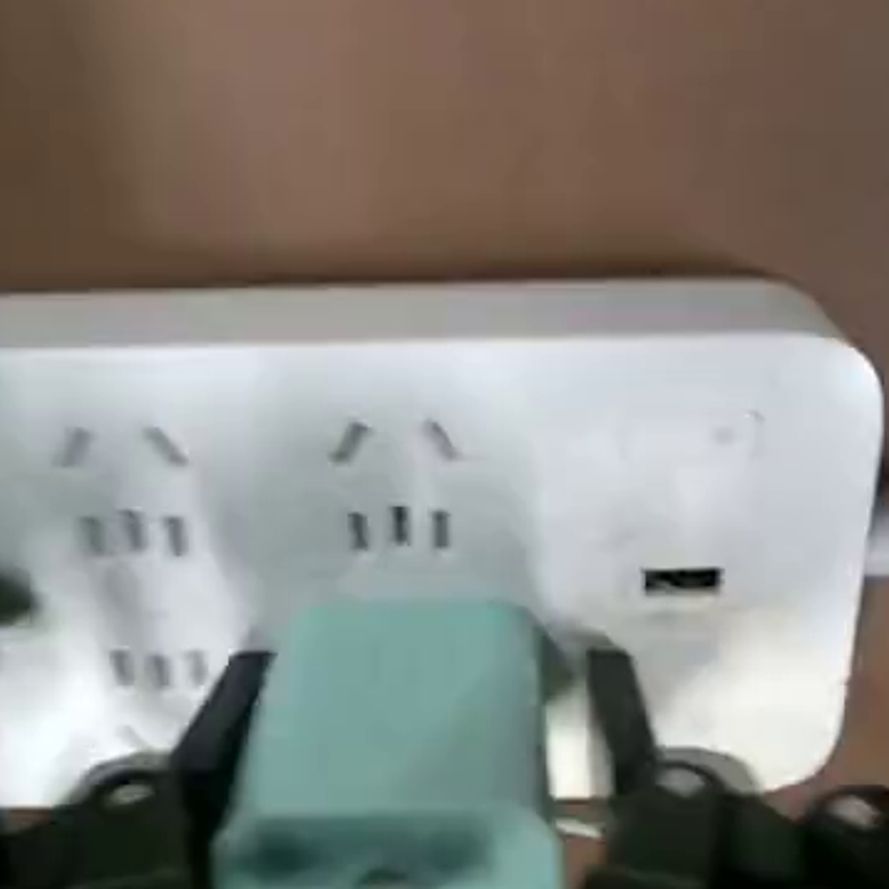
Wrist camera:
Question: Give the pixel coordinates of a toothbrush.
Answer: No toothbrush in view, so I can't say.

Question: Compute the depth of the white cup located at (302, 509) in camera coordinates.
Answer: I can't find the white cup in this picture.

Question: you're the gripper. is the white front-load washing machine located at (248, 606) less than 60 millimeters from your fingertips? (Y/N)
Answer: I can't spot any white front-load washing machine.

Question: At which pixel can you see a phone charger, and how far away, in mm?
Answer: (398, 756), 117 millimeters

